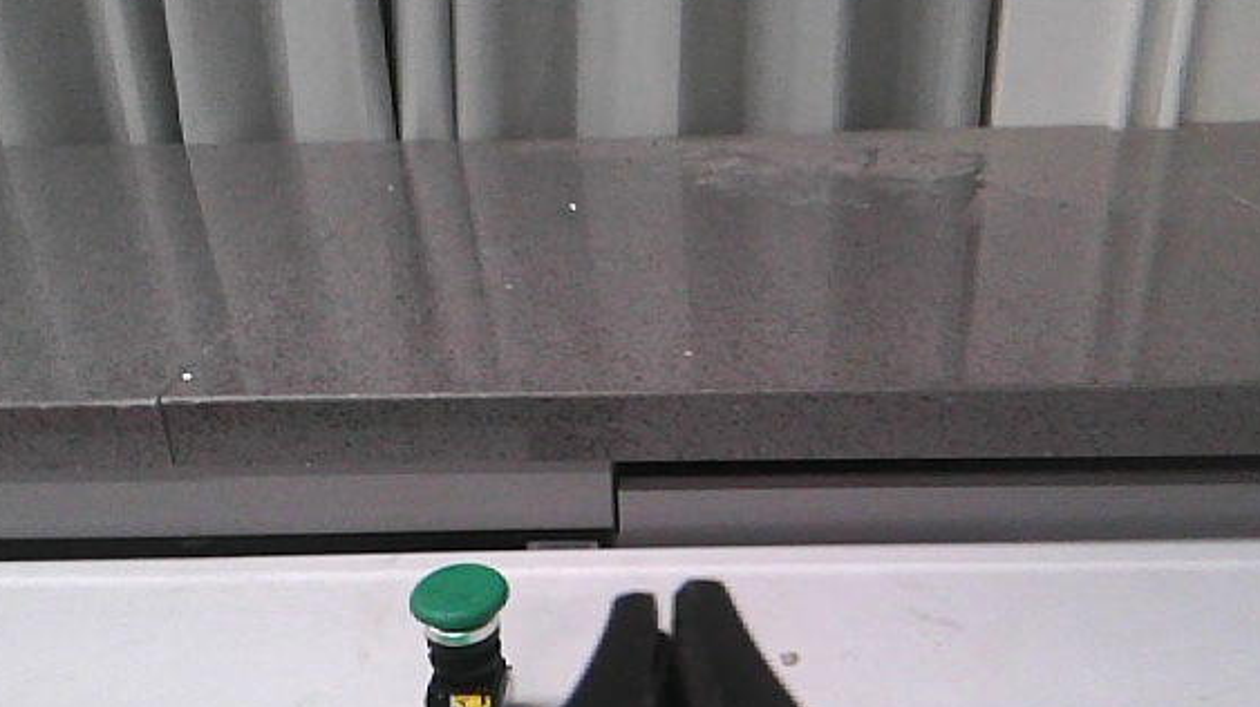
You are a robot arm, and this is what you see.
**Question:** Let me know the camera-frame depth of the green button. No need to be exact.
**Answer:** 43 centimetres

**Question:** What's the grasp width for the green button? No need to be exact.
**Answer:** 4 centimetres

